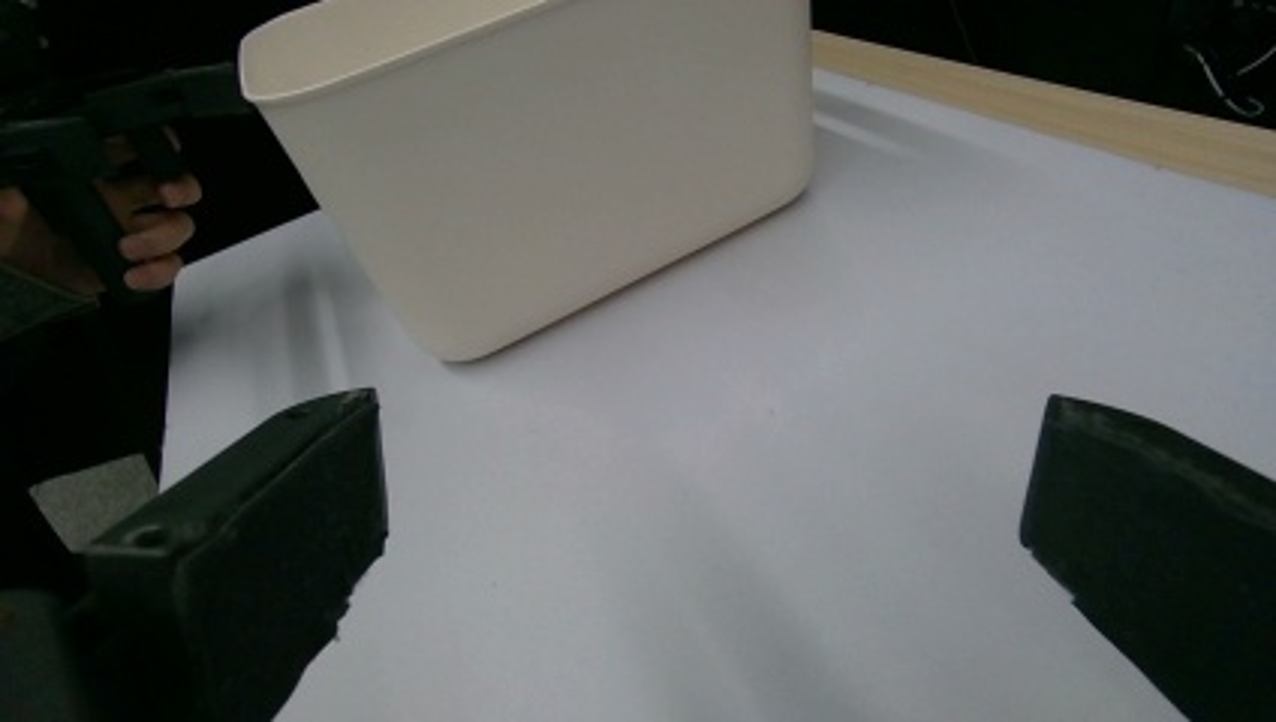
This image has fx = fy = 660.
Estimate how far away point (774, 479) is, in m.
0.24
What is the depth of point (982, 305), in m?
0.28
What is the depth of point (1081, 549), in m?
0.08
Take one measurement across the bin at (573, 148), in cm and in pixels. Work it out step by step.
Physical size: about 24.5 cm
Edges: (305, 180), (808, 180)
Apparent size = 808 - 305 = 503 px
